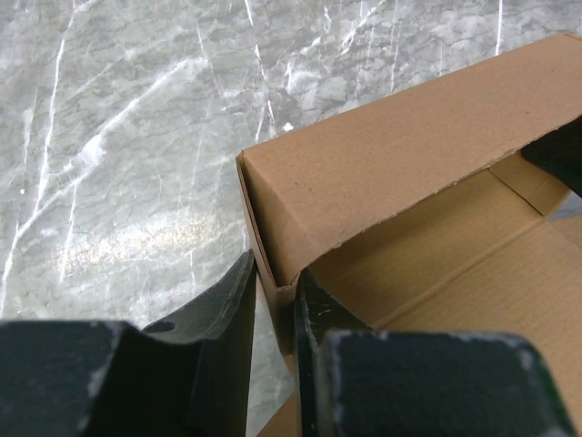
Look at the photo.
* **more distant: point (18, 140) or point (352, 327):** point (18, 140)
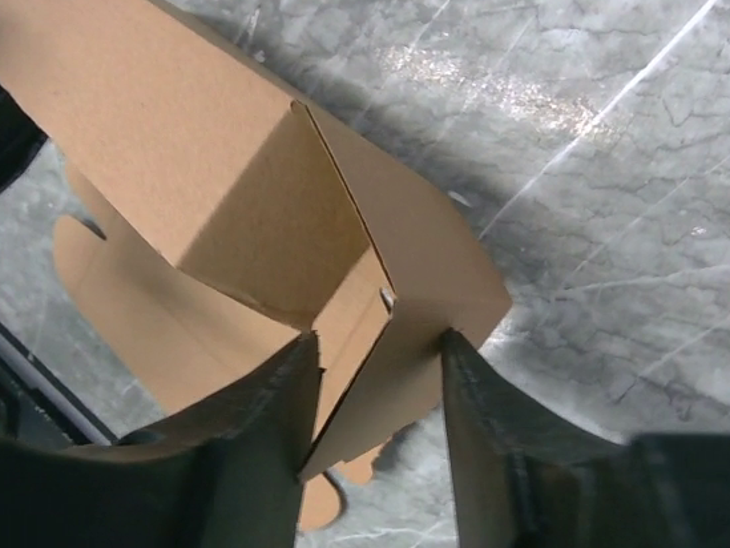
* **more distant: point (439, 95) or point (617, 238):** point (439, 95)
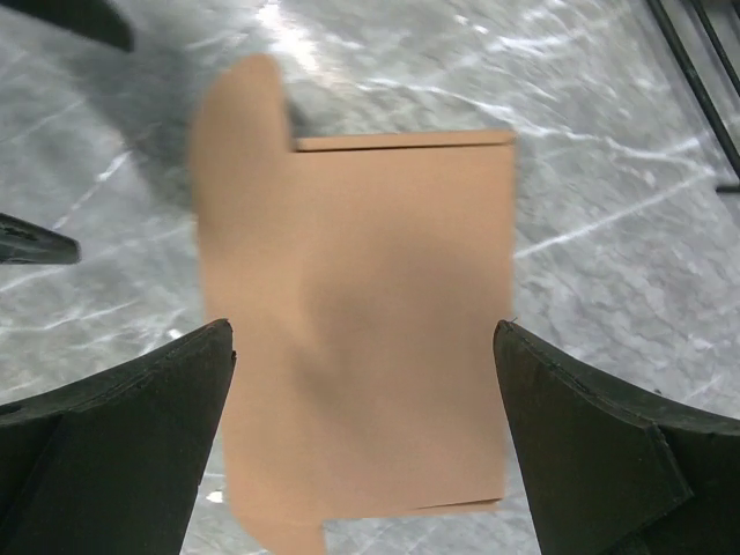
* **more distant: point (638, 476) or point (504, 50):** point (504, 50)
